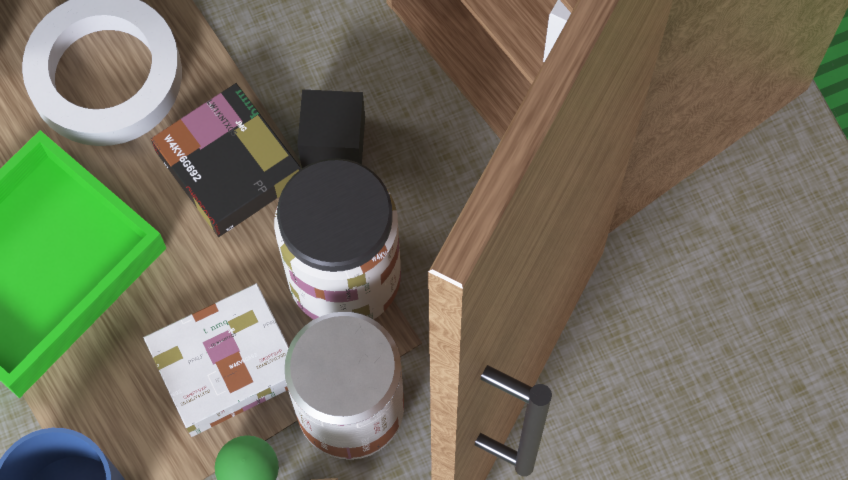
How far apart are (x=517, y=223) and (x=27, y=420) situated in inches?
23.76

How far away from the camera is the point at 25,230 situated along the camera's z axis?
4.019 ft

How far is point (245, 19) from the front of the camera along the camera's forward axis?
128.7 cm

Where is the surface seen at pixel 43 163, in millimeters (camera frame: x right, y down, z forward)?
(-277, -56, 1242)

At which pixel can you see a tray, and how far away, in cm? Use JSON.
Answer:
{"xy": [60, 257], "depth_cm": 121.8}

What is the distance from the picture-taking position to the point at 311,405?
1.07m

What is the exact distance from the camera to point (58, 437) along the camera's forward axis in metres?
1.11

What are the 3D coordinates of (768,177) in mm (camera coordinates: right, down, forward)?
(250, -45, 1241)

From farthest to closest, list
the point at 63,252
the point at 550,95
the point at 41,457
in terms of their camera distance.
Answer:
the point at 63,252 > the point at 41,457 > the point at 550,95

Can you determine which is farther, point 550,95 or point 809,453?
point 809,453

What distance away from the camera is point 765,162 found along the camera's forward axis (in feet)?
4.08

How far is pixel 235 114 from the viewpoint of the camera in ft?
4.03

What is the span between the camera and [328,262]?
1079 mm

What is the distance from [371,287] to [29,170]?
282mm

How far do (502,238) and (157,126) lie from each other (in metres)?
0.64

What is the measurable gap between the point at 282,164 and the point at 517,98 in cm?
18.1

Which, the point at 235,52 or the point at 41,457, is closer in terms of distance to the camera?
the point at 41,457

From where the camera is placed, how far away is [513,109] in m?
1.25
